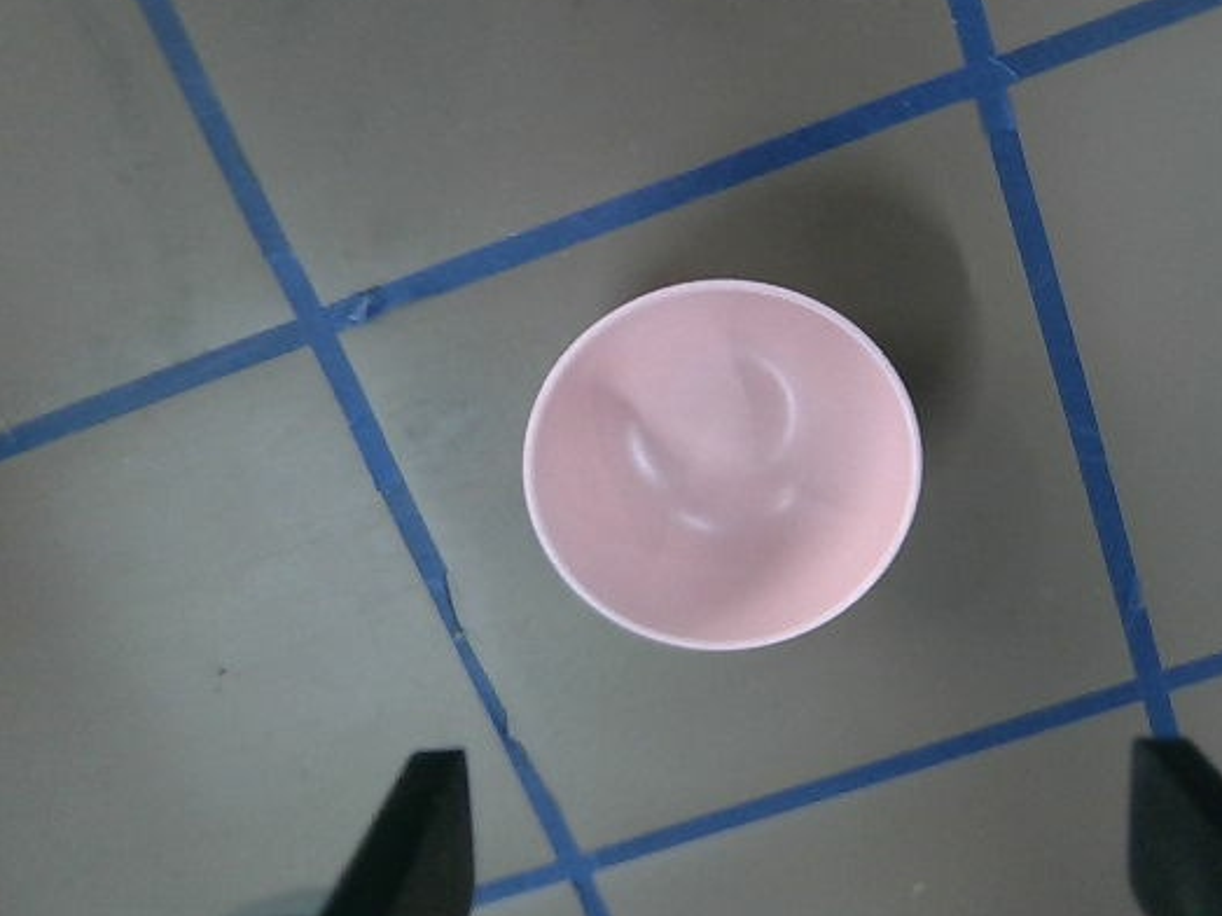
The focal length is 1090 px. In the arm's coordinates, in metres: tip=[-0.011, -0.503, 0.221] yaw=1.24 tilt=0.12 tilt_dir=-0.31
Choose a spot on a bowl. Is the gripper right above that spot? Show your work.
Bowl: pixel (720, 463)
Spot straight below the gripper: (750, 407)
Offset right in the image: about -0.011 m
Offset up in the image: about -0.022 m
Image right, in the arm's axes = (cos(yaw), sin(yaw)) = (cos(1.24), sin(1.24)) = (0.325, 0.946)
Image up, in the arm's axes = (-sin(yaw), cos(yaw)) = (-0.946, 0.325)
Move = offset right * image right + offset up * image up = -0.011 * (0.325, 0.946) + (-0.022) * (-0.946, 0.325) = (0.017, -0.018) m
Target = tip + move = (-0.011, -0.503) + (0.017, -0.018) = (0.006, -0.521) m
Distance to move = sqrt(0.017^2 + (-0.018)^2) = 0.025 m
Lined up (within 0.02 m)? 0.025 >= 0.02, so no
